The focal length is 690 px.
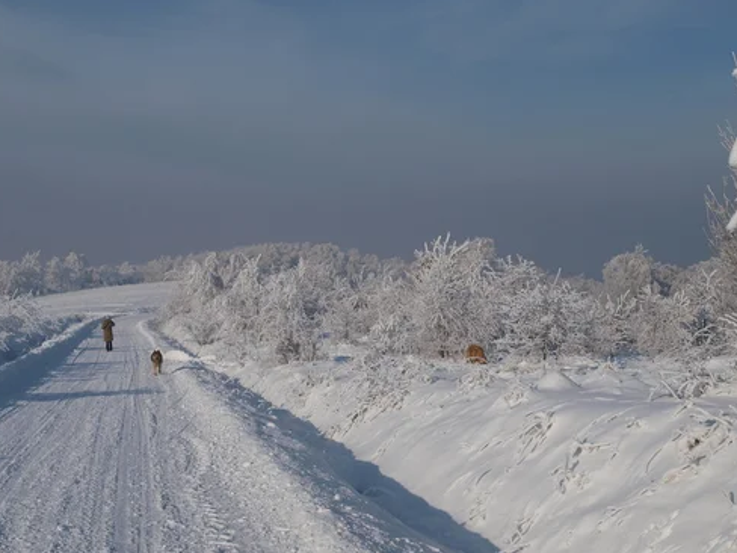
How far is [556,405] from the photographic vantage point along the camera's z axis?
940 centimetres

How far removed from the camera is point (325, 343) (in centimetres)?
2944

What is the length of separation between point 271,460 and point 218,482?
43.0 inches

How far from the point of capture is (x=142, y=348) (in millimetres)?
36100

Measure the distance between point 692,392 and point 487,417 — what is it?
301cm

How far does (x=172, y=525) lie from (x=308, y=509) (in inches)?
56.1

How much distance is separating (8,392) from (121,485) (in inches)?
485

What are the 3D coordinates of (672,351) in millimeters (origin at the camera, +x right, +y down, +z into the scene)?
(9968, 2463, 23152)

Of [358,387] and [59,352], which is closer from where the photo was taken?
[358,387]

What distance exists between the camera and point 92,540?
656 centimetres

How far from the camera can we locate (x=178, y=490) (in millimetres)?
8516

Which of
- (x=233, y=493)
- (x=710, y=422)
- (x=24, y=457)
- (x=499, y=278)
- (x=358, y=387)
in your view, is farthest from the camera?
(x=499, y=278)

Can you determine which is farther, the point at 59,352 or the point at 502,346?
the point at 59,352

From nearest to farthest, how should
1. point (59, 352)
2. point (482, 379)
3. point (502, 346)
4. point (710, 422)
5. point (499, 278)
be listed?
point (710, 422) → point (482, 379) → point (502, 346) → point (499, 278) → point (59, 352)

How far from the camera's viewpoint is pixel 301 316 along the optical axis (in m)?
25.4

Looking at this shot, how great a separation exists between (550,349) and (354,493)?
12435mm

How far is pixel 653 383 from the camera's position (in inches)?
438

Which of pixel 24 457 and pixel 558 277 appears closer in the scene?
pixel 24 457

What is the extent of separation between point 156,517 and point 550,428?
486 cm

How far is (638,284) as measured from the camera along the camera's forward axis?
2187 inches

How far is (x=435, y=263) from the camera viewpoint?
24.5 metres

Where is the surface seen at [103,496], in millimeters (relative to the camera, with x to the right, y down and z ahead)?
(-3205, 2658, 8171)

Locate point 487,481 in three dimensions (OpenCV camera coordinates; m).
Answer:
(1.47, 2.55, 8.64)
